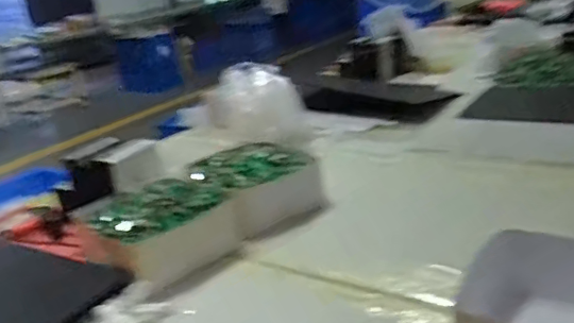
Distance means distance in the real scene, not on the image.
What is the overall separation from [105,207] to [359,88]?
1.542m

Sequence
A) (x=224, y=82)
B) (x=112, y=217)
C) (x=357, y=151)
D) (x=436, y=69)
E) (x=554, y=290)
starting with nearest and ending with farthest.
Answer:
(x=554, y=290) < (x=112, y=217) < (x=357, y=151) < (x=224, y=82) < (x=436, y=69)

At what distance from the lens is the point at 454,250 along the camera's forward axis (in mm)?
1081

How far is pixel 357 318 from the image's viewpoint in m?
0.748

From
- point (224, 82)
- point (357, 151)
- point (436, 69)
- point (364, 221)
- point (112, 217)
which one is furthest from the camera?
point (436, 69)

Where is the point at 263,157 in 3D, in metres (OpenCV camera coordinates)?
(-0.045, -0.007, 1.118)

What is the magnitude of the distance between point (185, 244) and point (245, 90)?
0.574 m

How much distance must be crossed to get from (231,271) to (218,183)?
7.52 inches

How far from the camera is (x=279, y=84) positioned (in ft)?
4.438

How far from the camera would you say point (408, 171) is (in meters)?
1.213

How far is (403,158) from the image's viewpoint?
1.207 meters

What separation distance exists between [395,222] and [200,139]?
716 mm

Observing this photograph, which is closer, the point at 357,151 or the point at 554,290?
the point at 554,290

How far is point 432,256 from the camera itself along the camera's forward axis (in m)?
1.112

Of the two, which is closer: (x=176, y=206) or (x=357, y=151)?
(x=176, y=206)

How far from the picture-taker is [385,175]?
4.184 ft

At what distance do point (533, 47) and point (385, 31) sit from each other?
48.6 centimetres

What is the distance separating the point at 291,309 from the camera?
0.822m

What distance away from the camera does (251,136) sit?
146.8 cm

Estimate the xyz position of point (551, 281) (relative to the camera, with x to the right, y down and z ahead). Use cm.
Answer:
(34.5, 15.6, 77.5)

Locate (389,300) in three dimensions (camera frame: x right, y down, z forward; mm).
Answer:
(139, 189, 806)

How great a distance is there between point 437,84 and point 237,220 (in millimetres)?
1108

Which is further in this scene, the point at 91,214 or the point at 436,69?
the point at 436,69
